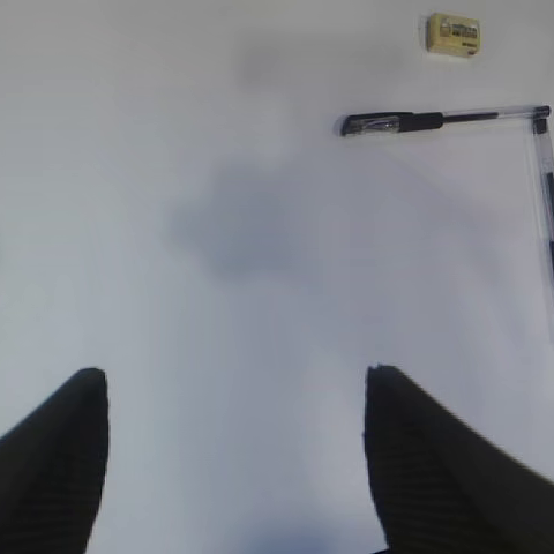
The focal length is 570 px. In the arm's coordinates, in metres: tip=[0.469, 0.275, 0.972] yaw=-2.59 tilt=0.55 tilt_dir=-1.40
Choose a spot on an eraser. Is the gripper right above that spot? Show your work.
Eraser: pixel (453, 32)
Spot straight below the gripper: (151, 364)
Error right in the picture ≈ 0.186 m
Error up in the picture ≈ 0.213 m
Picture right, in the arm's axes = (cos(yaw), sin(yaw)) = (cos(-2.59), sin(-2.59)) = (-0.852, -0.524)
Picture up, in the arm's axes = (-sin(yaw), cos(yaw)) = (0.524, -0.852)
Move = error right × picture right + error up × picture up = 0.186 × (-0.852, -0.524) + 0.213 × (0.524, -0.852) = (-0.047, -0.279) m
Target = tip + move = (0.469, 0.275) + (-0.047, -0.279) = (0.422, -0.004) m
Distance to move = √((-0.047)² + (-0.279)²) = 0.283 m
Lined up (within 0.02 m)? 0.283 ≥ 0.02, so no
